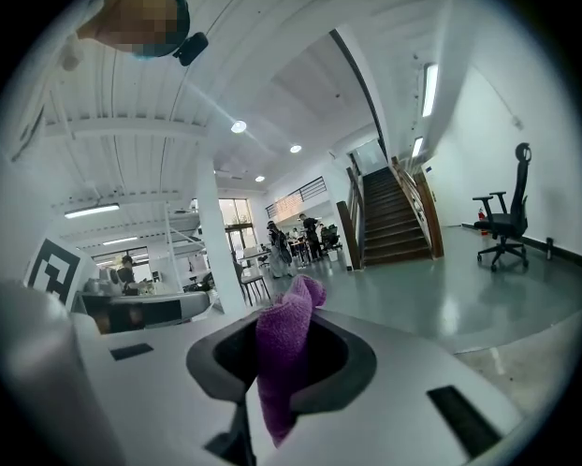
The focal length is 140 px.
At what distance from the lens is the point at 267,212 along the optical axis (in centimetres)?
843.9

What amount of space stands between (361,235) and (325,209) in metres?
4.40

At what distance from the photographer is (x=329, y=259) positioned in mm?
3940

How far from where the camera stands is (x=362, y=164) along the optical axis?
6.68 m

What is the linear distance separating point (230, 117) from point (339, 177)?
13.161 feet

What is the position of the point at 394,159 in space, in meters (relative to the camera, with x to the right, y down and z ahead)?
(2.845, -2.027, 3.142)

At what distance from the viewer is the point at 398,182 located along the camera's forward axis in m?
3.49

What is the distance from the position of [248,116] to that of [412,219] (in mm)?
5531

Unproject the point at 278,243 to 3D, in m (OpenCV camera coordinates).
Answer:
(-0.316, 0.270, 3.497)

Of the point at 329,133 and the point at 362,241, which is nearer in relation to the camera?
the point at 362,241

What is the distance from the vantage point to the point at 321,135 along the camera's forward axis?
222.70 inches

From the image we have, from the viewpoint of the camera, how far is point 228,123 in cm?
382.9

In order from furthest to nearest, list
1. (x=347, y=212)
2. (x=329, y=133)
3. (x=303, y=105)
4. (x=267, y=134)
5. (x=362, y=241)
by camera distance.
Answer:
(x=329, y=133) → (x=267, y=134) → (x=303, y=105) → (x=362, y=241) → (x=347, y=212)

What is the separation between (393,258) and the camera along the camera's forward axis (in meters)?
2.04

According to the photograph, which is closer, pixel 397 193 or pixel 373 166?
pixel 397 193

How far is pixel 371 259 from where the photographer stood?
228.5 cm

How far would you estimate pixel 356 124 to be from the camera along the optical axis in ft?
16.68

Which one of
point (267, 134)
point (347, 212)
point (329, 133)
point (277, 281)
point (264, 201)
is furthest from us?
point (264, 201)

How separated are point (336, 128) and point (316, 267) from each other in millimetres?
6016

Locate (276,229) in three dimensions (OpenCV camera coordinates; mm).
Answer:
(-371, -84, 3578)

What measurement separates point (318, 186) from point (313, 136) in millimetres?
2382

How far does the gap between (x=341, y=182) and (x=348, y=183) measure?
0.63 metres
